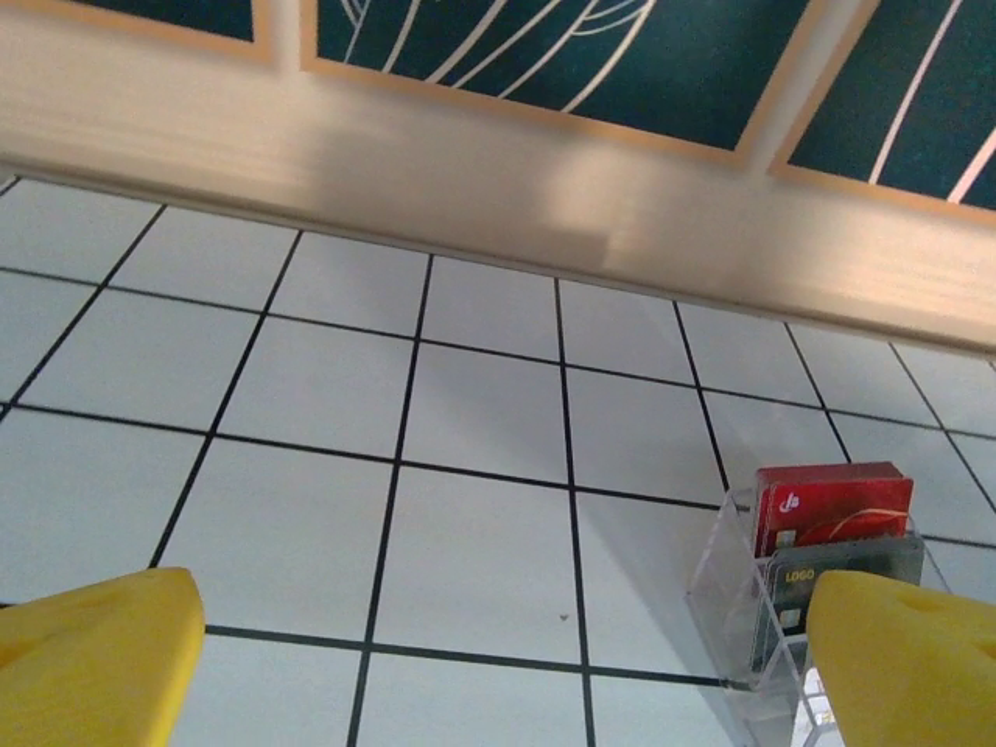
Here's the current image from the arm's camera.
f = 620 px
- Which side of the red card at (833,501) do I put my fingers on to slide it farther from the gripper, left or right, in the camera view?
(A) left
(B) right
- (A)
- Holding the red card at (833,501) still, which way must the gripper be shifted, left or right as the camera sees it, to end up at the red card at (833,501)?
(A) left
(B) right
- (B)
